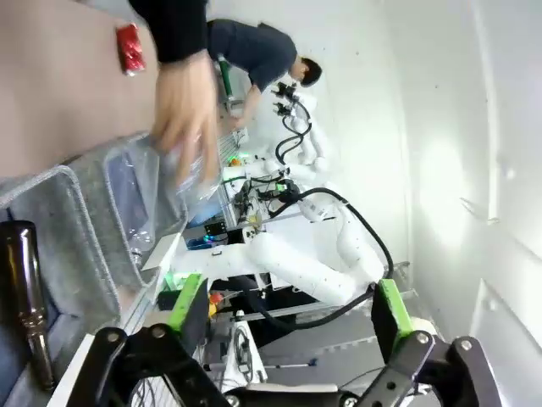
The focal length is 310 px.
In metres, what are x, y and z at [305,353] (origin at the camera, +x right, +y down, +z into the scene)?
(0.373, 1.569, 3.064)

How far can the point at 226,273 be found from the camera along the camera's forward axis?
3.321 ft

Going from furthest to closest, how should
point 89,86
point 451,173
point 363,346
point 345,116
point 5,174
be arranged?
point 345,116
point 363,346
point 451,173
point 89,86
point 5,174

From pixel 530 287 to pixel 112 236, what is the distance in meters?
2.292

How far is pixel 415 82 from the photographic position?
2.763 m

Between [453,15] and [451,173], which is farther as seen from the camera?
[451,173]

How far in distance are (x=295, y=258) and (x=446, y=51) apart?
7.383ft

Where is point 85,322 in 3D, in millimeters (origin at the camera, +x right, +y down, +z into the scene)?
(-256, 158, 351)

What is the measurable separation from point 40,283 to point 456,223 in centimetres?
300.0

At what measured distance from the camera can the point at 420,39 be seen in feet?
7.803

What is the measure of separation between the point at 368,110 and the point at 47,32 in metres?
3.596

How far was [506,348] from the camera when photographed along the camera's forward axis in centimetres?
174.3

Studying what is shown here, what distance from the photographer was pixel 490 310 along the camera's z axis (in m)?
1.999

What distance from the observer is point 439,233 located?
292.4 centimetres

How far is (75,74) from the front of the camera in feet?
1.442

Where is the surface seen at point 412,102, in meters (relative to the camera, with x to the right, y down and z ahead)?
(1.537, -1.145, 2.951)

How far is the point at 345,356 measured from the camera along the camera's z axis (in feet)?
9.564

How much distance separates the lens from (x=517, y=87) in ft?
4.325

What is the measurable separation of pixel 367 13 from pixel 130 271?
386.2 cm

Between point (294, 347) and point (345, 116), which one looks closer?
point (294, 347)

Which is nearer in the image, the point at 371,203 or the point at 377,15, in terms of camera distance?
the point at 377,15

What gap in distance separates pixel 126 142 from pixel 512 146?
6.941 feet

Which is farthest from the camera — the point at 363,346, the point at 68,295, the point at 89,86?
the point at 363,346
